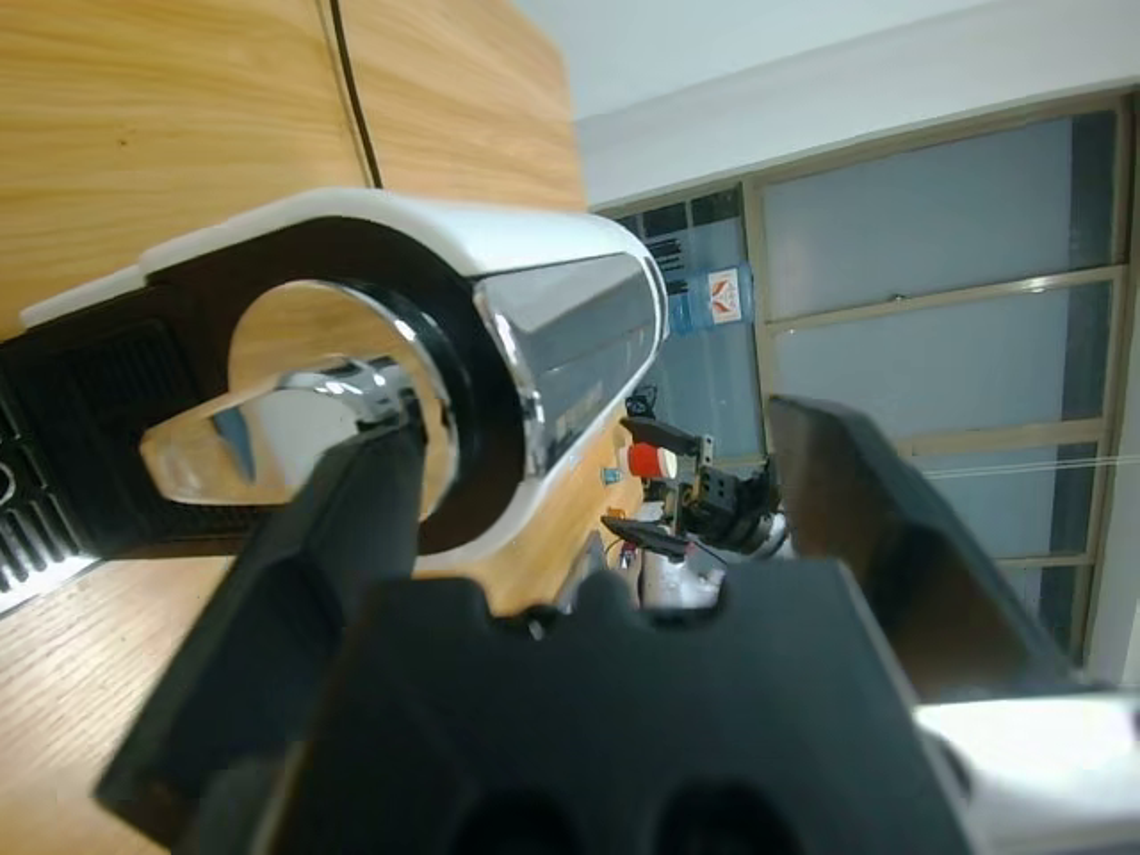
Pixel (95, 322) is 81 mm above the table.
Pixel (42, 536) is 26 mm above the table.
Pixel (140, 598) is 0 mm above the table.
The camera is 268 mm above the table.
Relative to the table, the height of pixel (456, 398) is 198 mm.
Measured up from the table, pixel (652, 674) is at 256 mm.
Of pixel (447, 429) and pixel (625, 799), pixel (447, 429) is lower.
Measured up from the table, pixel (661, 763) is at 257 mm.
